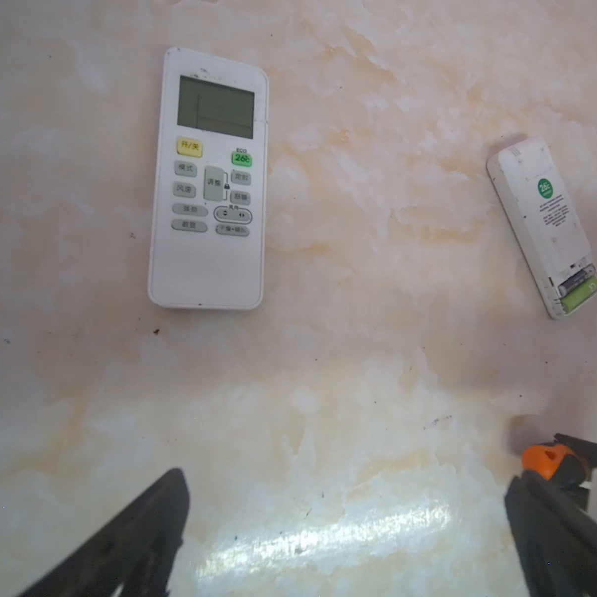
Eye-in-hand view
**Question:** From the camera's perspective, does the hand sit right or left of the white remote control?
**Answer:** Left.

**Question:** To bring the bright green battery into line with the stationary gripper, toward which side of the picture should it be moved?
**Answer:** Left.

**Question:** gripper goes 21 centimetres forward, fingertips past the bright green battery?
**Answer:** Yes.

